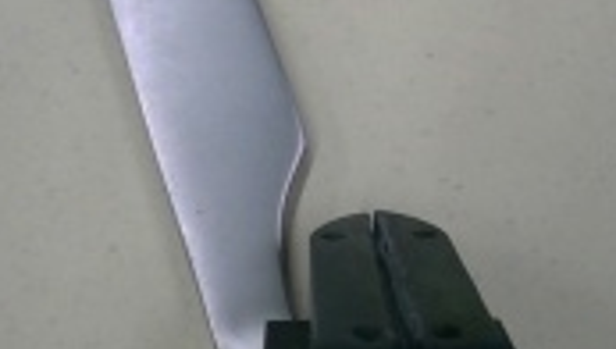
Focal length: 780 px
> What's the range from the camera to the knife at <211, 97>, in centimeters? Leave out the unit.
10.8
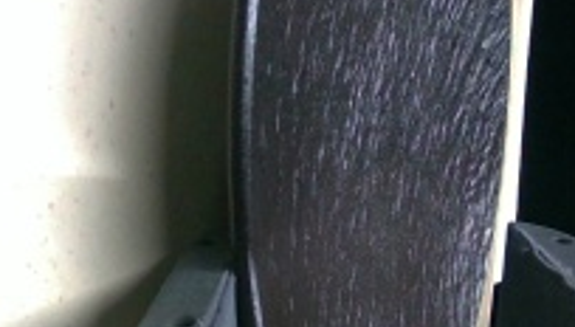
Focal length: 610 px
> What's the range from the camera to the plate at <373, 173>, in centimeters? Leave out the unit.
16.9
